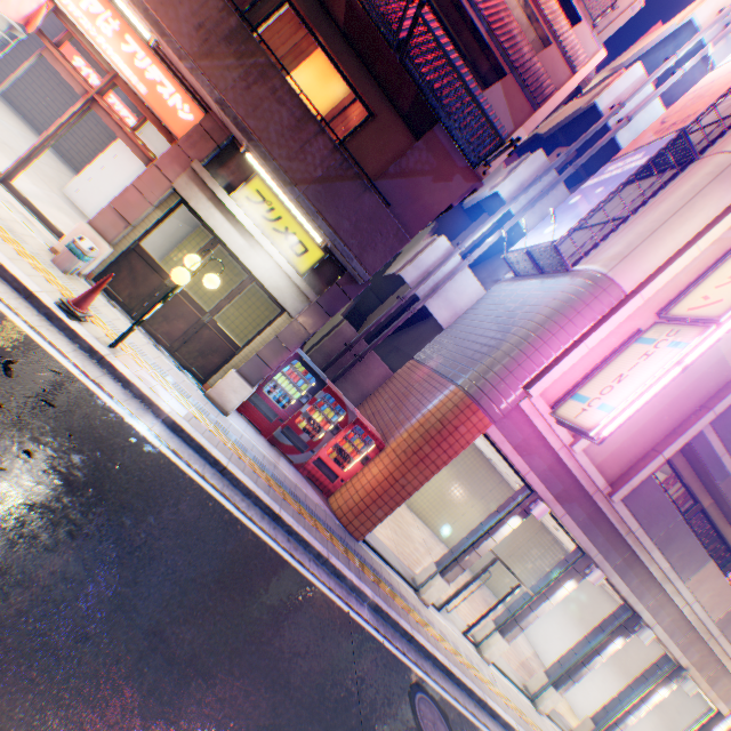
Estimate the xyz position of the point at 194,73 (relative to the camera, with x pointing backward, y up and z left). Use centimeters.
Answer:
(-622, 497, 291)

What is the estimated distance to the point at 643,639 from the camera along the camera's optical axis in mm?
10703

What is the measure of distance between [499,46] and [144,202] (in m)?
8.97

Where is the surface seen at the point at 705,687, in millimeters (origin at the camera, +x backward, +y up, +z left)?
(-11961, -10522, -11120)

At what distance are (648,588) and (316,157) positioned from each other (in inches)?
575

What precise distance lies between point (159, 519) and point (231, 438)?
2.89m

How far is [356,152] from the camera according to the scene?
801 cm

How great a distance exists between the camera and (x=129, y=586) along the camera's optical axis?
12.5 feet

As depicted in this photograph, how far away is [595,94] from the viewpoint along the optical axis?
13.6 metres

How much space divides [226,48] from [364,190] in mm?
3203

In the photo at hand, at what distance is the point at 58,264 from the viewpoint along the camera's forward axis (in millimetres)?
6863

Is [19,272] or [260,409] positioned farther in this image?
[260,409]

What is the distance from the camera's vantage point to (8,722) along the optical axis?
2.46 m

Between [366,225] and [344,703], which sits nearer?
[344,703]

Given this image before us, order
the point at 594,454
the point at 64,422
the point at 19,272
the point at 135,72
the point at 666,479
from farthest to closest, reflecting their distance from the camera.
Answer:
the point at 666,479
the point at 594,454
the point at 135,72
the point at 19,272
the point at 64,422

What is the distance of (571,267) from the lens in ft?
33.2

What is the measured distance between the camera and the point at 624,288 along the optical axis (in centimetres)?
898

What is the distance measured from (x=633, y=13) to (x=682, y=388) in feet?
48.0

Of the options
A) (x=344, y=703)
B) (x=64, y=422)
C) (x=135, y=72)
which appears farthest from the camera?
(x=135, y=72)

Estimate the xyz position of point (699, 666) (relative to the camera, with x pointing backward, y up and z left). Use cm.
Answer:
(-1177, -969, -1075)

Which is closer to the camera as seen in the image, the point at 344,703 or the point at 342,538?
the point at 344,703

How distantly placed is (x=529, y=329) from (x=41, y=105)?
16.8m

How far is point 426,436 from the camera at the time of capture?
9.15 meters
